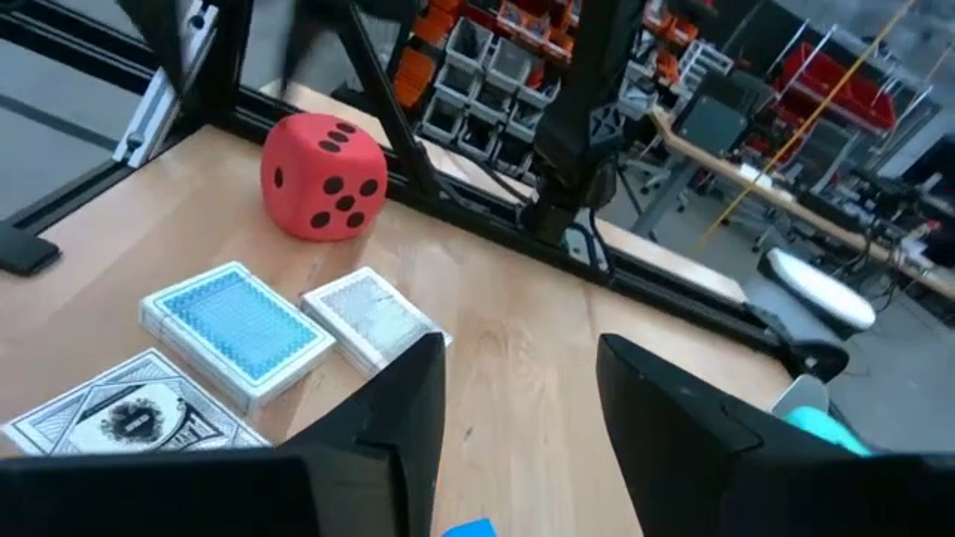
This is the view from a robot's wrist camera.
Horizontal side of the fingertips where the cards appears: left
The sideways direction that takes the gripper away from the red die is right.
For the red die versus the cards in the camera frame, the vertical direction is up.
